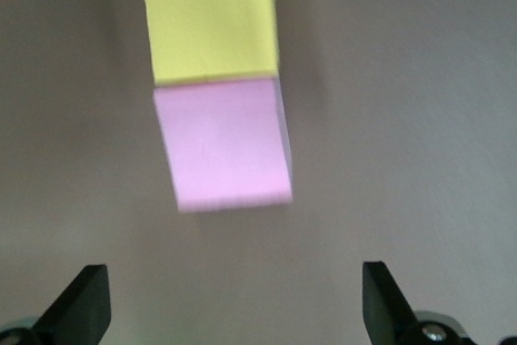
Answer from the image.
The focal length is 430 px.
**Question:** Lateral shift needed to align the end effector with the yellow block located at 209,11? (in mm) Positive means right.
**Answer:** -16

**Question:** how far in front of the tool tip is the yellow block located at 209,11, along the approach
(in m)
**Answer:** 0.06

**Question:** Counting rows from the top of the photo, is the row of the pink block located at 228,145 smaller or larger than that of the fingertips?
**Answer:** smaller

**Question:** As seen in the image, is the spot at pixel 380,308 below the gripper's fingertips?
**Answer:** yep

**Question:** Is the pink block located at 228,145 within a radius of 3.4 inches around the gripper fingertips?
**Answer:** yep

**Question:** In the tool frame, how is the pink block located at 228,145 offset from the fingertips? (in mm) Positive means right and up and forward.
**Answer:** (-7, 36, 58)

